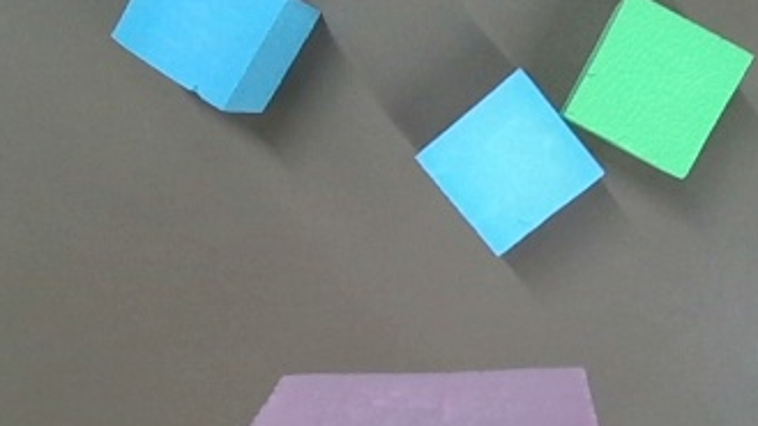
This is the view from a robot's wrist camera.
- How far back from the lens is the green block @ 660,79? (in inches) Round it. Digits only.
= 15
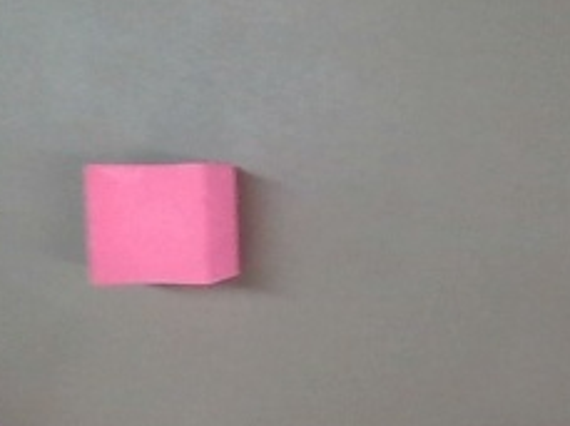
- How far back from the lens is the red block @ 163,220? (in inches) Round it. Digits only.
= 18
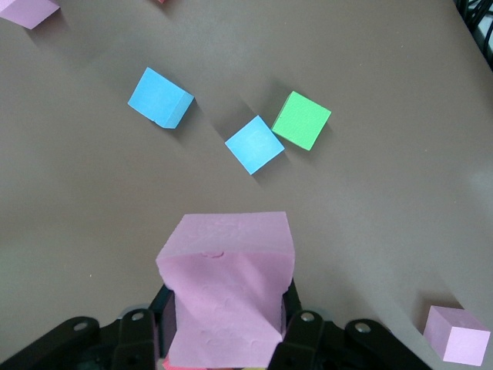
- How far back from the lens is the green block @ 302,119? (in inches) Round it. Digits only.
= 16
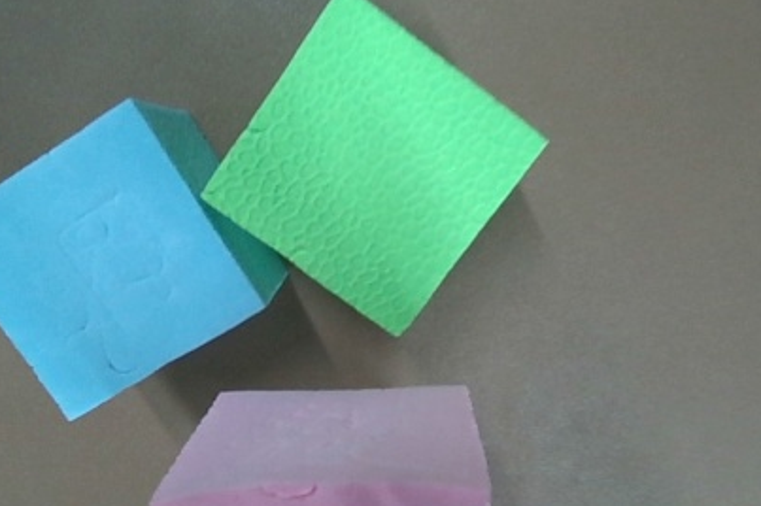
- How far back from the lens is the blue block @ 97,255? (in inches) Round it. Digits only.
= 7
